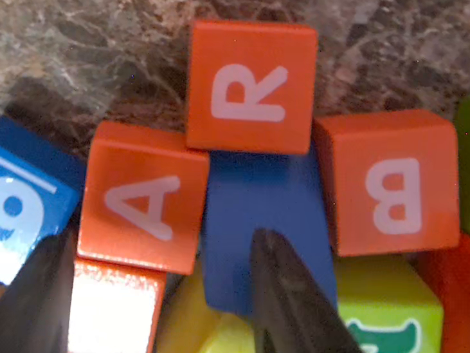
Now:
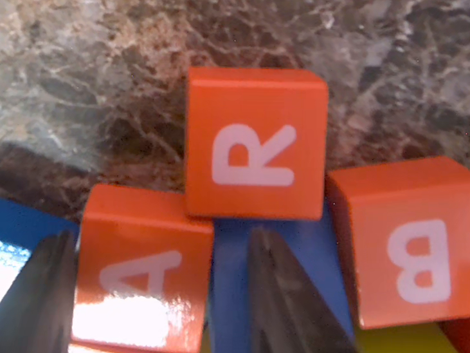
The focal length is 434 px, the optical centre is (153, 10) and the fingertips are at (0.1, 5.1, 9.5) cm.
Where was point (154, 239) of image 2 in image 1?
[155, 166]
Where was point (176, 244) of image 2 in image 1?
[175, 171]
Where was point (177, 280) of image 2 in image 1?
[175, 203]
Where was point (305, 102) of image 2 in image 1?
[297, 47]
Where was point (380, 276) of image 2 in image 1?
[358, 208]
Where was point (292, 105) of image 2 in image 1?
[285, 51]
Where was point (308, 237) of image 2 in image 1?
[295, 171]
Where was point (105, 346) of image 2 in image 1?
[106, 262]
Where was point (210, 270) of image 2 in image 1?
[205, 195]
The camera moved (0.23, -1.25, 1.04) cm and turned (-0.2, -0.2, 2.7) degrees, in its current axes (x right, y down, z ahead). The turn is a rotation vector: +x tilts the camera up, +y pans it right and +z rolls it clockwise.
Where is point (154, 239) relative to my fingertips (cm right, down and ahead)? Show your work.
Match in image 1: (155, 166)
Lens distortion: small
With the camera's turn undone = (155, 166) rotated by (0.2, 0.2, -2.7) degrees = (164, 164)
Disparity in y = 164 - 239 = -75 px
Pixels from centre = 164 - 10 = 154 px
Depth = (focal length × move down - pixels from centre × move ahead) / disparity = (434 × (-1.25) - 154 × 1.04) / (-75) = (-542.5 - 160.16) / (-75) = -702.66 / (-75) = 9.4 cm
Right of the camera ≈ 0.0 cm
Down from the camera ≈ 4.6 cm
From the fingertips = (right, down, depth) - fingertips = (0.0, 4.6, 9.4) - (0.1, 5.1, 9.5) = (-0.1, -0.5, -0.1) cm
Between the fingers? yes
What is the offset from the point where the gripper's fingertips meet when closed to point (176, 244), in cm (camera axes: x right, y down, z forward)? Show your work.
Match in image 1: (175, 171)
Lens distortion: small
With the camera's turn undone = (175, 171) rotated by (0.2, 0.2, -2.7) degrees = (184, 168)
Disparity in y = 168 - 244 = -76 px
Pixels from centre = 168 - 10 = 158 px
Depth = (focal length × move down - pixels from centre × move ahead) / disparity = (434 × (-1.25) - 158 × 1.04) / (-76) = (-542.5 - 164.32) / (-76) = -706.82 / (-76) = 9.3 cm
Right of the camera ≈ 0.5 cm
Down from the camera ≈ 4.7 cm
From the fingertips = (right, down, depth) - fingertips = (0.5, 4.7, 9.3) - (0.1, 5.1, 9.5) = (0.4, -0.4, -0.2) cm
Between the fingers? yes
